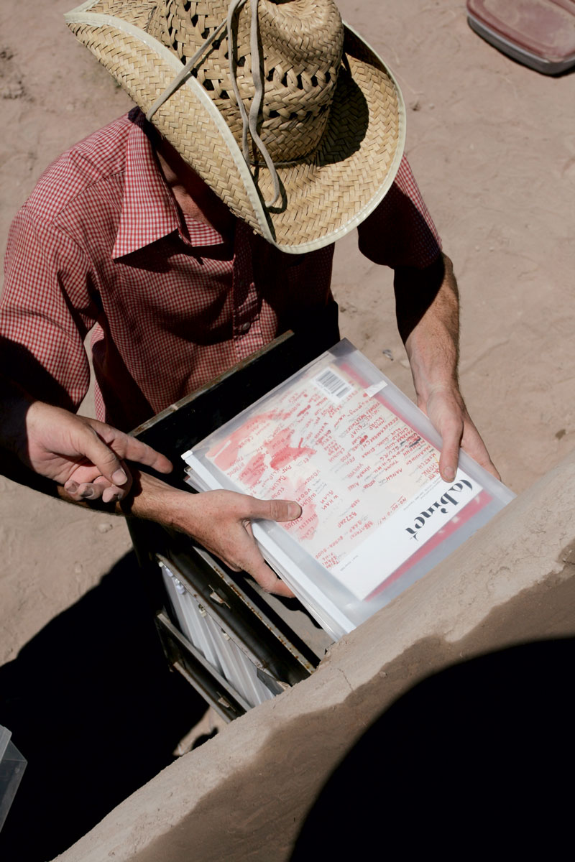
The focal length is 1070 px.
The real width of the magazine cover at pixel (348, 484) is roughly 20.6 centimeters.
